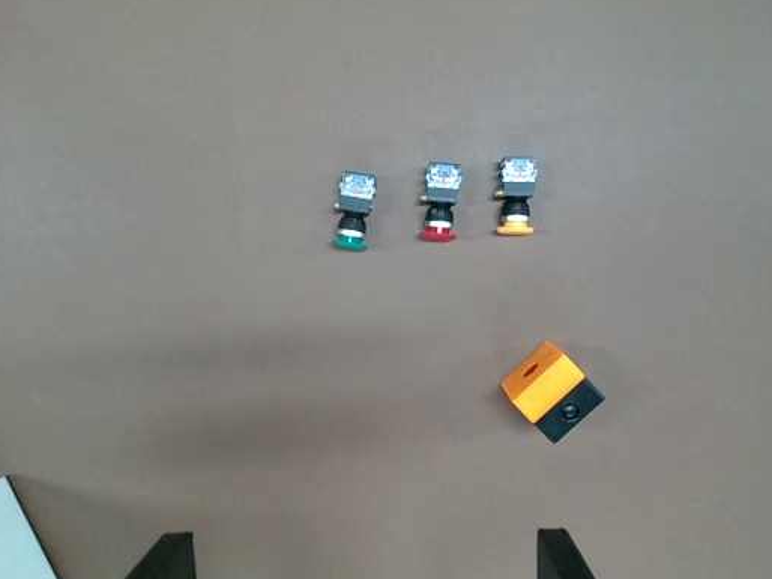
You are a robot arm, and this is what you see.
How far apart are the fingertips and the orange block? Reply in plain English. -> Straight-line range from the fingertips to the orange block: 17.6 in.
